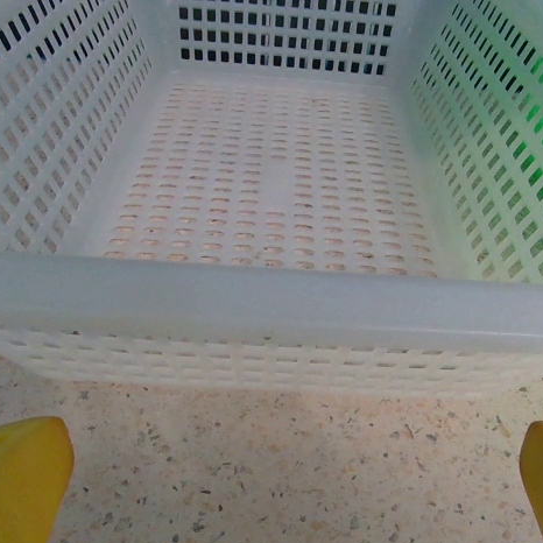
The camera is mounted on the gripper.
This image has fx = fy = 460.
**Question:** Would the centre of the photo get closer to the white basket near 429,148 if the white basket near 429,148 were nudged slightly leftward?
[A] no
[B] yes
**Answer:** B

**Question:** Would the test x < width / 2 evaluate to true for the white basket near 429,148?
[A] no
[B] yes
**Answer:** A

